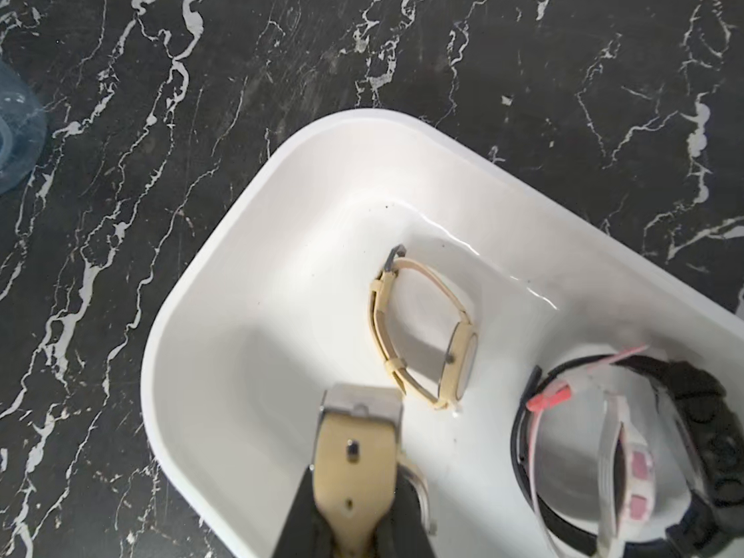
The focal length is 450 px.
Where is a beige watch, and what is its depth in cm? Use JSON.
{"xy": [461, 350], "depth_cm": 19.4}
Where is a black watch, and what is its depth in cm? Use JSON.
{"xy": [722, 475], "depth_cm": 15.4}
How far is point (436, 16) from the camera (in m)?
0.277
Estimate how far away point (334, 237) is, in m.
0.247
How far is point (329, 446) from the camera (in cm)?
7.7
